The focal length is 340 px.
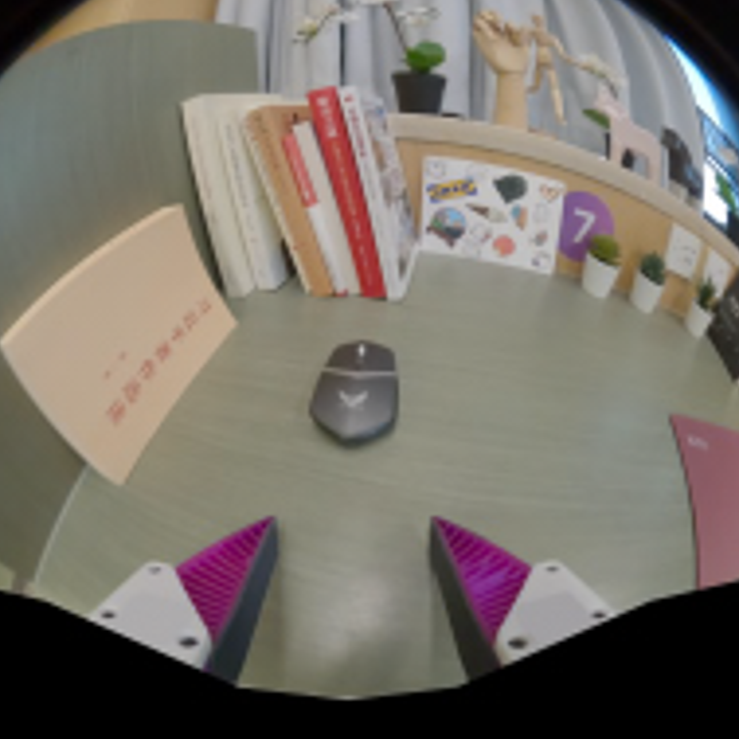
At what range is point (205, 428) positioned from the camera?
0.839 ft

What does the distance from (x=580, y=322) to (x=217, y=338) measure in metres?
0.427

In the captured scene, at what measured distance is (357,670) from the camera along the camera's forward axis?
0.129m

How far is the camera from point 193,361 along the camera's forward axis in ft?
0.985

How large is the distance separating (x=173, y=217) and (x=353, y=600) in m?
0.346

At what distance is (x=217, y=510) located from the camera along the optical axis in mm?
202

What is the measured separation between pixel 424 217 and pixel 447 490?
393 millimetres

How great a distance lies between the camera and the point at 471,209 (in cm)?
44.0

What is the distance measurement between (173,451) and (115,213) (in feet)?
0.720

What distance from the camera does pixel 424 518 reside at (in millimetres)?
202

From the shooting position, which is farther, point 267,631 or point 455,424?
point 455,424

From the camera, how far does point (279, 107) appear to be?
0.269m

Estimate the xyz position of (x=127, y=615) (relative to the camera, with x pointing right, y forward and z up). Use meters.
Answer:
(-0.066, 0.055, -0.067)

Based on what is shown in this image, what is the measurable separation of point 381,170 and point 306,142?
0.269ft

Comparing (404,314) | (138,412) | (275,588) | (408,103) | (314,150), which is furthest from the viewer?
(408,103)

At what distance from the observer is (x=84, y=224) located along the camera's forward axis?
0.599 ft

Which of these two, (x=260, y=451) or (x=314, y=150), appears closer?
(x=260, y=451)

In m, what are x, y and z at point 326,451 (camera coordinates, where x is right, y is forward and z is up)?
(-0.031, 0.241, -0.059)

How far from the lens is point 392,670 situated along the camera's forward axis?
0.129m

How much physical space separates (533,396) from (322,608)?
0.776 feet

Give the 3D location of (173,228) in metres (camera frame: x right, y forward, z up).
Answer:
(-0.182, 0.266, 0.138)

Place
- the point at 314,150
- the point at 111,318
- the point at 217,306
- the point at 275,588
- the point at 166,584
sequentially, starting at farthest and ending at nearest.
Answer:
the point at 217,306, the point at 314,150, the point at 111,318, the point at 275,588, the point at 166,584

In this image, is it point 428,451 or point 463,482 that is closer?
point 463,482
